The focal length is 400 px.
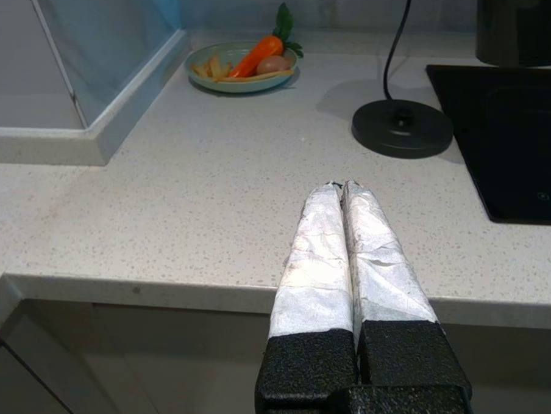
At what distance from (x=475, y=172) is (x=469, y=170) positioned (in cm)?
1.1

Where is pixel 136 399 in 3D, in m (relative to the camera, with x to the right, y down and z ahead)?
(-0.203, 0.281, 0.592)

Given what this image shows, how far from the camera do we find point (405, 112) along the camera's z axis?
0.55 metres

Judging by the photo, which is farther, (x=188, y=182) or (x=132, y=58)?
(x=132, y=58)

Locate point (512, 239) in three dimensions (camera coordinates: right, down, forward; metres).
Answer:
(0.244, 0.034, 0.394)

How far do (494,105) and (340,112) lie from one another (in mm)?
242

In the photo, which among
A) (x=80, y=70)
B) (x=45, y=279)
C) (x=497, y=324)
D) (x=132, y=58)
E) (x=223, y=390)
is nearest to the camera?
(x=497, y=324)

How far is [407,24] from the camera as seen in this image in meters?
0.76

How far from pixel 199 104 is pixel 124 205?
245mm

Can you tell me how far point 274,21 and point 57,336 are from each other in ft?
2.12

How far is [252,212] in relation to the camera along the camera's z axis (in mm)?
443

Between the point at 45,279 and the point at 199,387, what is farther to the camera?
the point at 199,387

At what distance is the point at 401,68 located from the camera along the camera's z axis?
2.376 feet

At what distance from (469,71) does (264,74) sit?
366 mm

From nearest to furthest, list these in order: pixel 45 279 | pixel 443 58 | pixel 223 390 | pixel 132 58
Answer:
pixel 45 279 → pixel 223 390 → pixel 132 58 → pixel 443 58

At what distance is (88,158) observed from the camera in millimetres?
510

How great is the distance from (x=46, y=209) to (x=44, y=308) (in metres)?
0.11

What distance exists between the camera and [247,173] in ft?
1.63

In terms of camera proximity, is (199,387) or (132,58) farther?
(132,58)

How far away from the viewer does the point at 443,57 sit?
2.458ft

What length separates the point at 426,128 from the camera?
0.54 m

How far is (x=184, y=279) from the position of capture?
0.38m

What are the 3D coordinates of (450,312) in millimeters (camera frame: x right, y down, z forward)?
(161, 97, 355)
